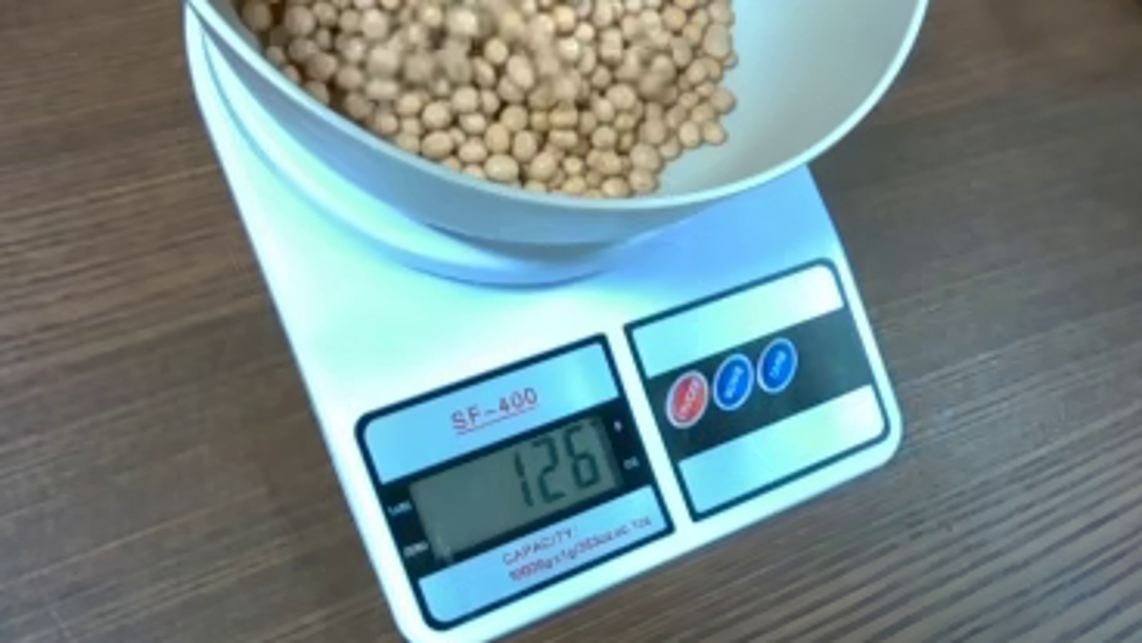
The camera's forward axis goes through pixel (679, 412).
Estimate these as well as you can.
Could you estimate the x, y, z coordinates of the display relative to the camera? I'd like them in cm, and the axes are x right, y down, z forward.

(-3.8, 1.8, 25.4)

